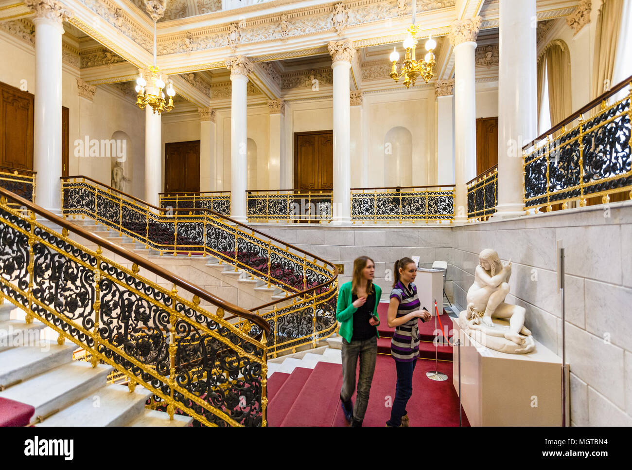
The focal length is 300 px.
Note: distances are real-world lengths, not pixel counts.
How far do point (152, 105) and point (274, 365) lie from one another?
722 cm

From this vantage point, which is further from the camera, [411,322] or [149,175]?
[149,175]

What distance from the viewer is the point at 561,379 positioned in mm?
2557

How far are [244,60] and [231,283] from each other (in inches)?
280

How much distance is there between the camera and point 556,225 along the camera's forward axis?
291cm

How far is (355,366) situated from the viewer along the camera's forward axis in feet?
9.54

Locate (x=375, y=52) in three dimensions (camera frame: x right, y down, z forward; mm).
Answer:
(2175, -6705, 11047)

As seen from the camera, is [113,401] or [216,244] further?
[216,244]

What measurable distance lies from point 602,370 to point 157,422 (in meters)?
3.46

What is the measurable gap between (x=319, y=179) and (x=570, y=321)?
419 inches

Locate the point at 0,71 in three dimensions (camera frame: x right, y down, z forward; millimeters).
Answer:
(-9419, -4887, 8961)

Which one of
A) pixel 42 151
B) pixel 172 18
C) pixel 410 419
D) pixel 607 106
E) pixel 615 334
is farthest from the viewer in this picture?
pixel 172 18

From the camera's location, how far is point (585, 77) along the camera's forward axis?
6.98 metres

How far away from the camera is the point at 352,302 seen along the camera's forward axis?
279 centimetres

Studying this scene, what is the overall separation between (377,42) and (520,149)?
245 inches

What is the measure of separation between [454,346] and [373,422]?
1366mm

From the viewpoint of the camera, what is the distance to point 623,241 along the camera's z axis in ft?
6.76

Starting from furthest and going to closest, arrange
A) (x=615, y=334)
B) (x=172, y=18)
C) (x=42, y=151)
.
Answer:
(x=172, y=18) → (x=42, y=151) → (x=615, y=334)

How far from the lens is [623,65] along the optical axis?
19.0 ft

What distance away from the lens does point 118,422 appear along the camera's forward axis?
224 centimetres

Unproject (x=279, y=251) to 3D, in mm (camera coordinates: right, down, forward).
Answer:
(-924, 422, 7555)

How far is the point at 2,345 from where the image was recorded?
8.83 ft

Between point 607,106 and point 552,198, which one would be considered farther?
point 552,198
